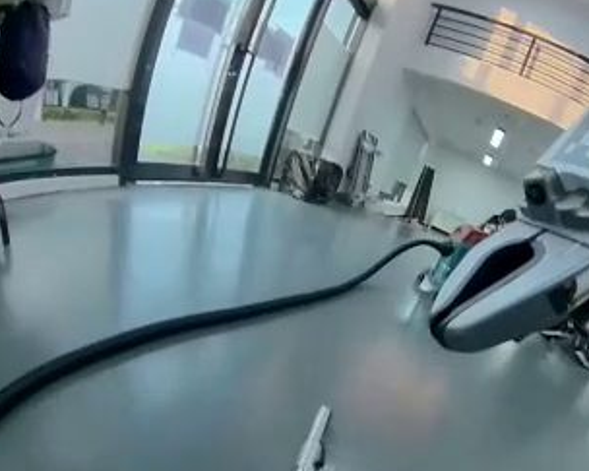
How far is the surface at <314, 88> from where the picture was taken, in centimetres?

334.7 cm

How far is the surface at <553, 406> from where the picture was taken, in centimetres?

72.0 cm

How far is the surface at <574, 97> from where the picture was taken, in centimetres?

310.1 cm

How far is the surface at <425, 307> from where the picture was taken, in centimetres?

131.4 cm

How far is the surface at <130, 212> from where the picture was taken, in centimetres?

150.0 cm

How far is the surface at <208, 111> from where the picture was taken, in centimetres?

239.0 cm

